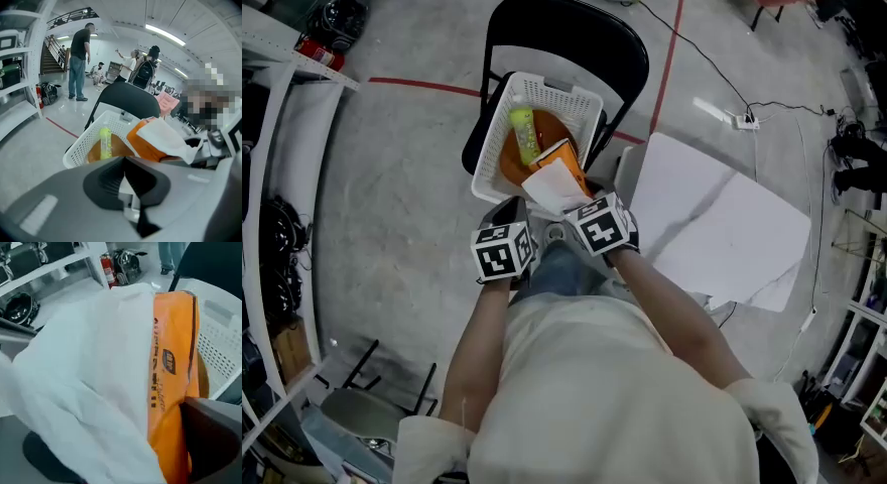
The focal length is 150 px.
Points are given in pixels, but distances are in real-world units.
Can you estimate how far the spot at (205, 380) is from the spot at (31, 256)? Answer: Roughly 150.9 centimetres.
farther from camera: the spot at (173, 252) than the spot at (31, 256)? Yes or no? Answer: Yes.
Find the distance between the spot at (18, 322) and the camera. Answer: Roughly 129.3 centimetres.
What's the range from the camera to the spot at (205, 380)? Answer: Roughly 32.7 centimetres.
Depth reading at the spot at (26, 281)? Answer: Roughly 104.0 centimetres.
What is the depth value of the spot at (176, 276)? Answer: Roughly 41.9 centimetres.
